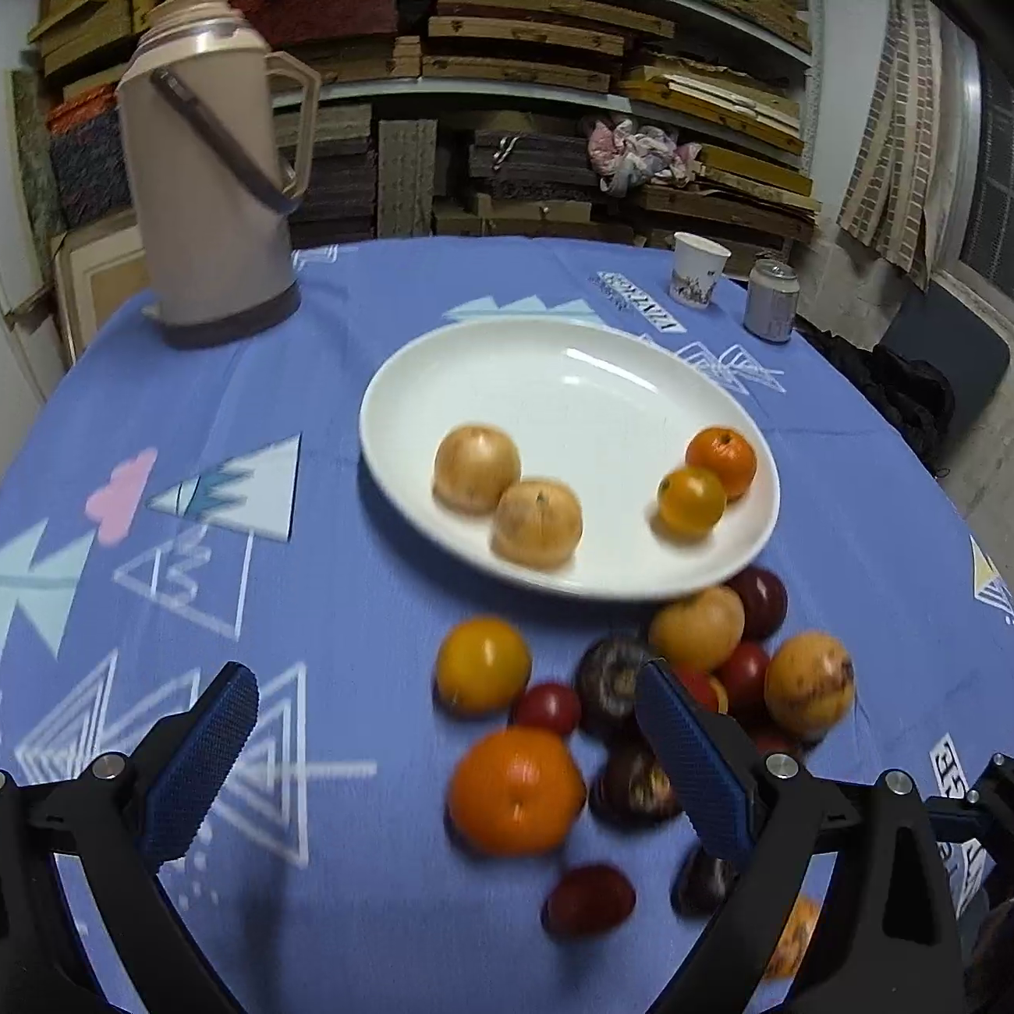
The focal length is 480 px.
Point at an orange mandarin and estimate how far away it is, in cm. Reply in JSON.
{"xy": [723, 461], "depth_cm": 23.8}
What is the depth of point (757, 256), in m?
1.185
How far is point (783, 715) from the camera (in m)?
0.142
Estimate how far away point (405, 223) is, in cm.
121.4
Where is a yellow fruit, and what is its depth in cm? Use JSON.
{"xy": [483, 664], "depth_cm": 17.2}
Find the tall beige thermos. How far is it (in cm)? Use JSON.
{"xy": [212, 180], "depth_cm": 29.1}
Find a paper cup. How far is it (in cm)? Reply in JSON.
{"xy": [700, 270], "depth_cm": 44.9}
